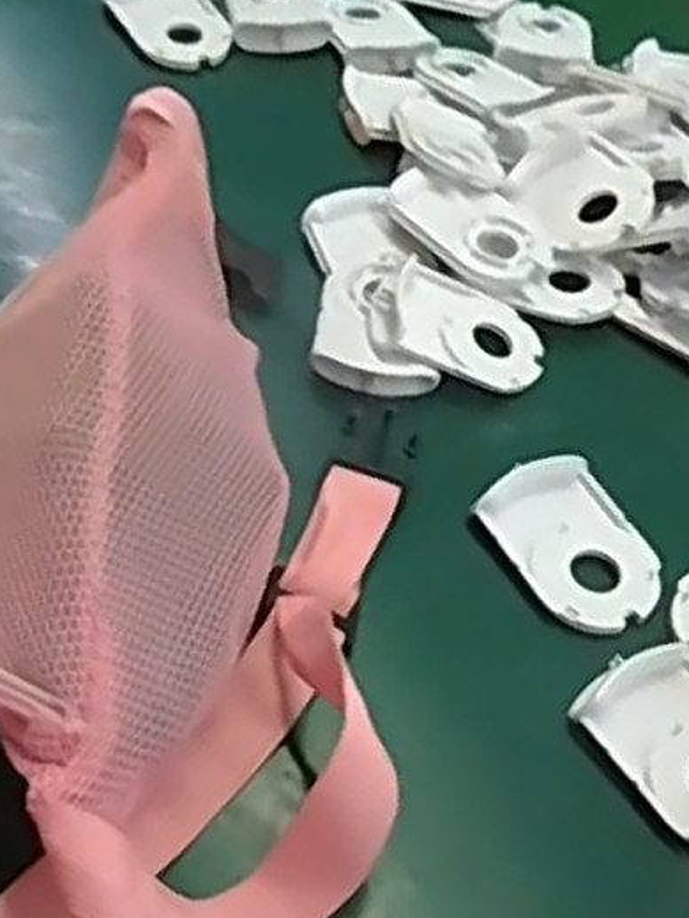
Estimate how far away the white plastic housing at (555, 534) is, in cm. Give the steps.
Opposite edges: (517, 464), (639, 623)
Actual size ≈ 8.5 cm
Size in pixels = √((639 - 517)² + (623 - 464)²) = 200 px
Focal length ≈ 1290 px
Depth = focal length × actual size / size in pixels = 1290 × 8.5 / 200 = 54.8 cm
